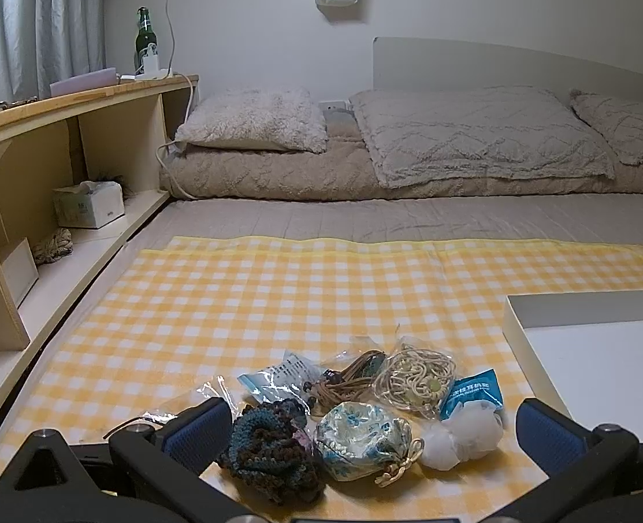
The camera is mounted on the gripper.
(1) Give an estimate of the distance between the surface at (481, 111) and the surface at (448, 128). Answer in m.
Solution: approx 0.152 m
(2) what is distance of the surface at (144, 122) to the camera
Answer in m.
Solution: It's 0.971 m away.
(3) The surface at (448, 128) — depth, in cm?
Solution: 104.4 cm.
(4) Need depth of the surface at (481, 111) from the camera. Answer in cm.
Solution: Around 109.9 cm.
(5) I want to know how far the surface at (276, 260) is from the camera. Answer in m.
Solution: Its depth is about 0.712 m.
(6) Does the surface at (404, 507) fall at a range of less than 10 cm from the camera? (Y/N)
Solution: N
